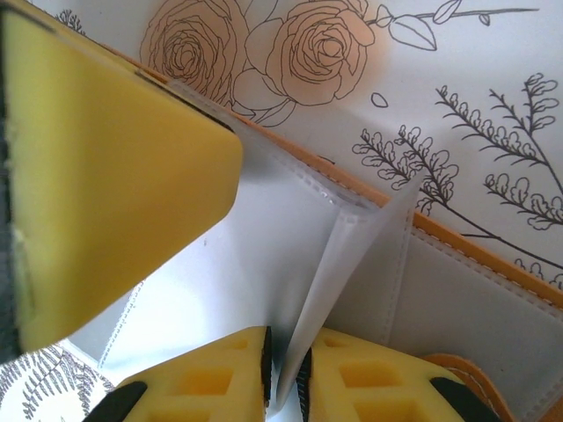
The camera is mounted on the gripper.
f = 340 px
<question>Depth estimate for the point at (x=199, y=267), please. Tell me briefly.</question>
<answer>Approximately 4.0 in.</answer>
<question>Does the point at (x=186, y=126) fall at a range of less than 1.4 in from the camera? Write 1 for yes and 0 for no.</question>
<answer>0</answer>
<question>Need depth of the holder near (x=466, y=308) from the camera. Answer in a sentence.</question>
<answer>The camera is 3.0 in from the holder near (x=466, y=308).</answer>
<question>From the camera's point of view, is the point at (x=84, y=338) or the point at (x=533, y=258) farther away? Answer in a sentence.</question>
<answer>The point at (x=84, y=338) lies farther out.</answer>
